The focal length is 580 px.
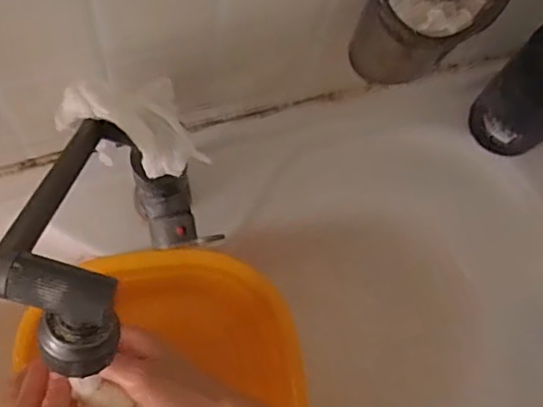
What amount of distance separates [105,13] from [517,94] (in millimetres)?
390

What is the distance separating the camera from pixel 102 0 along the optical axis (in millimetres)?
393

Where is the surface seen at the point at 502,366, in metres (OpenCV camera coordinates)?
(0.239, 0.174, 0.623)

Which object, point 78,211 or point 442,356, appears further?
point 442,356

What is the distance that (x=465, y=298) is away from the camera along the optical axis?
650 millimetres

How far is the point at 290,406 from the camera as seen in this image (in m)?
0.547

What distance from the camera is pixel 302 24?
0.511 m

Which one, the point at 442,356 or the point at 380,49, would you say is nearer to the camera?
the point at 380,49

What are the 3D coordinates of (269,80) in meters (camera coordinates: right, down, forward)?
(-0.005, -0.114, 0.576)

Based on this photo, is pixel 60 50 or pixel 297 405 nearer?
pixel 60 50

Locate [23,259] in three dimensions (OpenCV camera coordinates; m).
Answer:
(-0.129, 0.029, 0.285)

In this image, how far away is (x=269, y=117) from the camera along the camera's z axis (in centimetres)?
63.8

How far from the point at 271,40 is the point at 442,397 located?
43.6 cm

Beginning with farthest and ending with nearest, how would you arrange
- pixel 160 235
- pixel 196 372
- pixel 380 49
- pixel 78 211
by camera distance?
pixel 78 211
pixel 160 235
pixel 380 49
pixel 196 372

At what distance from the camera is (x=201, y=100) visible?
1.846 ft

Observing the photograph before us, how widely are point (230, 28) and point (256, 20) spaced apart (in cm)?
2.3

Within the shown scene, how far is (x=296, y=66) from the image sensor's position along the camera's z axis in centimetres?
57.1

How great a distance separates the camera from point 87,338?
0.299 metres

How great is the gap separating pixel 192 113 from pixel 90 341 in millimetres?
319

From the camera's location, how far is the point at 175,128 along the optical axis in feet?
1.385

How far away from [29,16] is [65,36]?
0.033 m

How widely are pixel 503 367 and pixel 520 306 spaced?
0.068m

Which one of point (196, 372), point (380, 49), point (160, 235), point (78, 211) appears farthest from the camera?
point (78, 211)
